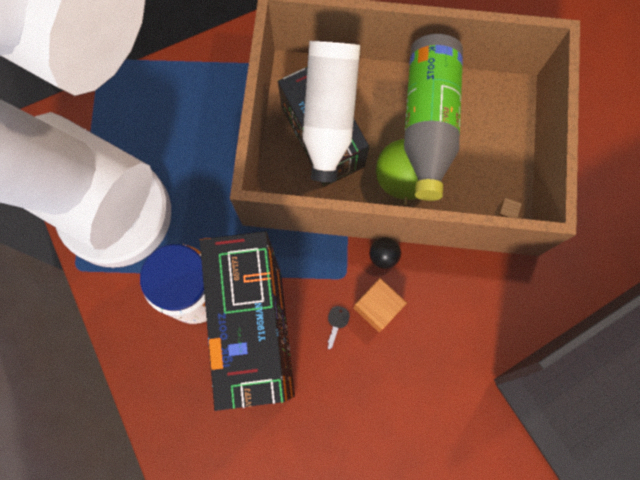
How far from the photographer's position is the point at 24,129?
51.0 centimetres

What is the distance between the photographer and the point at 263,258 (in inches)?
22.76

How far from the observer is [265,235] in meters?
0.583

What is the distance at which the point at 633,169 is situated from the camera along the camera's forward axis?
835 mm

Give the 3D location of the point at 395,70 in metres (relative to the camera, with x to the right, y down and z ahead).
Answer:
(0.102, -0.230, 0.862)

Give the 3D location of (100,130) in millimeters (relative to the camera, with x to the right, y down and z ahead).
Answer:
(-292, -146, 846)

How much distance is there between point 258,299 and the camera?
570 millimetres

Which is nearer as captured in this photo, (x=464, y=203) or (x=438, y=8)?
(x=438, y=8)

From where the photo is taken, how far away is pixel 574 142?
2.345ft

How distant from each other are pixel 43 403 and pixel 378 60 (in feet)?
2.654

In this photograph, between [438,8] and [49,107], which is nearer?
[438,8]

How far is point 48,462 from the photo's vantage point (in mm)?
1028

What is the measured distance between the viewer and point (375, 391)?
2.535 feet

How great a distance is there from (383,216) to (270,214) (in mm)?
136

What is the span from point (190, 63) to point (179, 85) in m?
0.035

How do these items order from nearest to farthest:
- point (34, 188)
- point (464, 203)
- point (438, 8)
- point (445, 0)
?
1. point (34, 188)
2. point (438, 8)
3. point (464, 203)
4. point (445, 0)

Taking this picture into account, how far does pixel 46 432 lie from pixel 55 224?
55.8 centimetres
